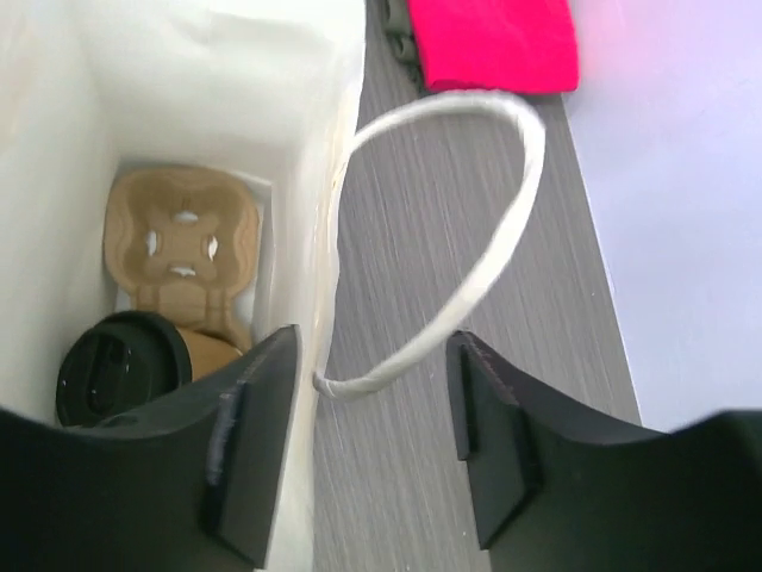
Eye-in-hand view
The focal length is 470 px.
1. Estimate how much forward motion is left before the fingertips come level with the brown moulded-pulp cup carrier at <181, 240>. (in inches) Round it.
around 7 inches
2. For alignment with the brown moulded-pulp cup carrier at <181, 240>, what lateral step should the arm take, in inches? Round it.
left 6 inches
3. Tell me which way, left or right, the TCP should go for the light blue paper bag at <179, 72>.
left
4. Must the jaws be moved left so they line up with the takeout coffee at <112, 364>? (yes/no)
yes
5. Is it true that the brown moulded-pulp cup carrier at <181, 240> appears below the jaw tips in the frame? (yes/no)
no
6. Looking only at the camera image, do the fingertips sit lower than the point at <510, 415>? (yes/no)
no
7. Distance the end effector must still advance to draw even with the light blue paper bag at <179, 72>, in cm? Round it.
around 15 centimetres
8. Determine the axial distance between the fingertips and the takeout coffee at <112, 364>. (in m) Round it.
around 0.05 metres
